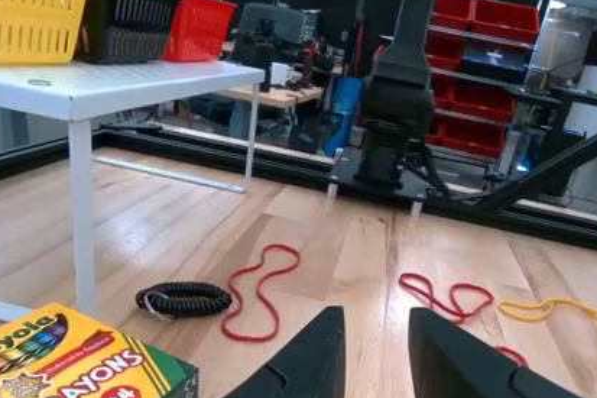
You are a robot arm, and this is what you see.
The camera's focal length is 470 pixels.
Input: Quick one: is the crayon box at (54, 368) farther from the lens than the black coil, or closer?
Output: Closer
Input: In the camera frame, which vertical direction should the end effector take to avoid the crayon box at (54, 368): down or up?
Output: Up
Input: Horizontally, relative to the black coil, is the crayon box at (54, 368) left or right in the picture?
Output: Left
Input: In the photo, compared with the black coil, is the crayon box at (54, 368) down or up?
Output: Down
